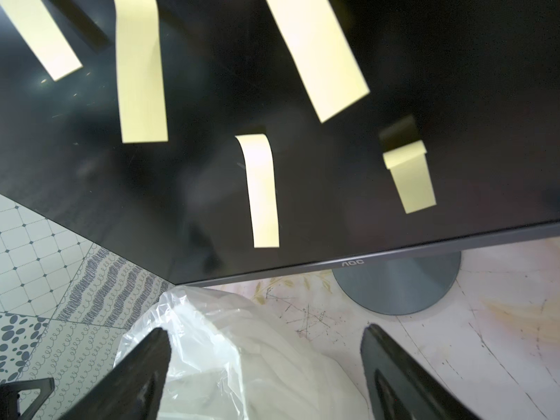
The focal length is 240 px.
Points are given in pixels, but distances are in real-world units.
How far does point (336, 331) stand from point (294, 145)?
36.6cm

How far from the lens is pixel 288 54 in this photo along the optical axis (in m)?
0.11

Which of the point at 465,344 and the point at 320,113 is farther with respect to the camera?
the point at 465,344

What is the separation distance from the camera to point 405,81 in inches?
4.56

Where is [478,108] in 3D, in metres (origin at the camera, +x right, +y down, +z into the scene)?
(0.096, -0.047, 0.122)

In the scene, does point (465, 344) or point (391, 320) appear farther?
point (391, 320)

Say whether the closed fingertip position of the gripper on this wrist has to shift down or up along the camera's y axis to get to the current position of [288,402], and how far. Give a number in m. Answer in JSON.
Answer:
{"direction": "down", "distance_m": 0.086}

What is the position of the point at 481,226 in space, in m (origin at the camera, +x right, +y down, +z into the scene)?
(0.150, 0.012, 0.189)

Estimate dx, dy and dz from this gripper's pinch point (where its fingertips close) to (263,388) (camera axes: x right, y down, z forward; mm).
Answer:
(-6, 71, 76)

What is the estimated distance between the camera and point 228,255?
0.28 m

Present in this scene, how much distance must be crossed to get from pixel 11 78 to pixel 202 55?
5.27 inches

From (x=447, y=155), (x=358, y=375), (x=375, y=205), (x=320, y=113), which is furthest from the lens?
(x=358, y=375)

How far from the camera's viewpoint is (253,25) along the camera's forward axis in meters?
0.10

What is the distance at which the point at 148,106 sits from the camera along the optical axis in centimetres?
10.1

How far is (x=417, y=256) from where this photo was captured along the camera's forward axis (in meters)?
0.23

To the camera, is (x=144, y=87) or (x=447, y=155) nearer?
(x=144, y=87)

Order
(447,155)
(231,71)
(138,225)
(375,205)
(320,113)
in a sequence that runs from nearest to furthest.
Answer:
(320,113) < (231,71) < (447,155) < (375,205) < (138,225)

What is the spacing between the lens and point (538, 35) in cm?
9.9

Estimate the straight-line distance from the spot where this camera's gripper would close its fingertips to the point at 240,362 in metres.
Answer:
0.09

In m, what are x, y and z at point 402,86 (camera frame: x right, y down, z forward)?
(0.059, -0.056, 0.118)

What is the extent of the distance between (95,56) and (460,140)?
0.20 meters

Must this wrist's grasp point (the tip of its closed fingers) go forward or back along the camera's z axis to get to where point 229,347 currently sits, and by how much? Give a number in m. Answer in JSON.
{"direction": "forward", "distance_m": 0.082}

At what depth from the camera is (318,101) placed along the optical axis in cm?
9.6

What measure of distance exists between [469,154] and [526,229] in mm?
89

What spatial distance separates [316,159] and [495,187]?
113 millimetres

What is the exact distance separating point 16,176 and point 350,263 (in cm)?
34.9

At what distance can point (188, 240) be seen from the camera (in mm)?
269
